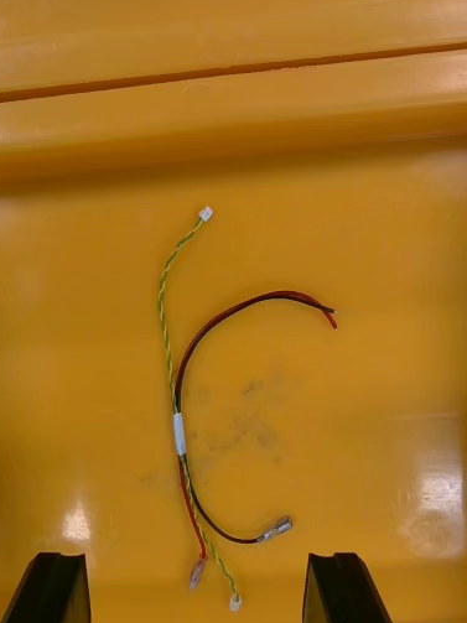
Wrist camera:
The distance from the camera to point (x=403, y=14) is 149 millimetres.
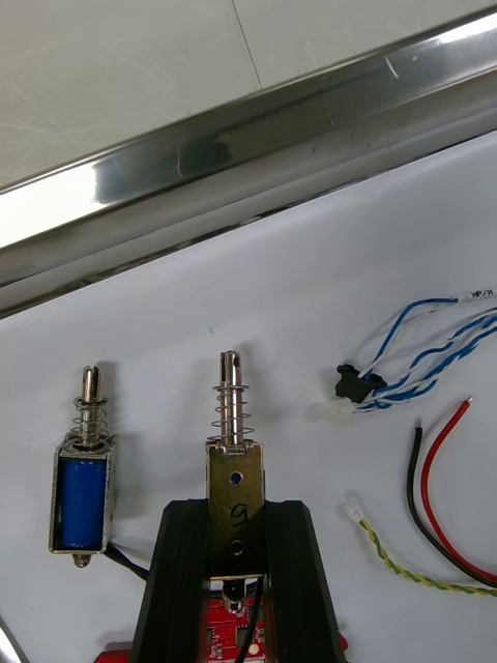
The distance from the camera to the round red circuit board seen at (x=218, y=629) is 135 millimetres.
